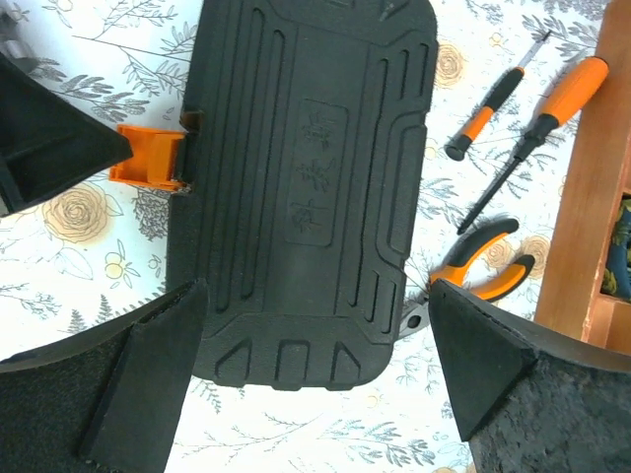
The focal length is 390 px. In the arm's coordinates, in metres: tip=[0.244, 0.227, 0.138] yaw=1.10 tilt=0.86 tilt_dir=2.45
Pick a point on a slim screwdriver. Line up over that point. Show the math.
Slim screwdriver: at (505, 88)
Going straight down, the gripper lands at: (289, 270)
Gap right in the picture ≈ 0.187 m
Gap up in the picture ≈ 0.136 m
Picture right, in the arm's axes = (cos(yaw), sin(yaw)) = (cos(1.10), sin(1.10)) = (0.454, 0.891)
Picture up, in the arm's axes = (-sin(yaw), cos(yaw)) = (-0.891, 0.454)
Move = gap right × picture right + gap up × picture up = 0.187 × (0.454, 0.891) + 0.136 × (-0.891, 0.454) = (-0.036, 0.228) m
New position = tip + move = (0.244, 0.227) + (-0.036, 0.228) = (0.208, 0.455) m
Length of the move = √((-0.036)² + 0.228²) = 0.231 m
Already lined up (within 0.02 m)? 0.231 ≥ 0.02, so no
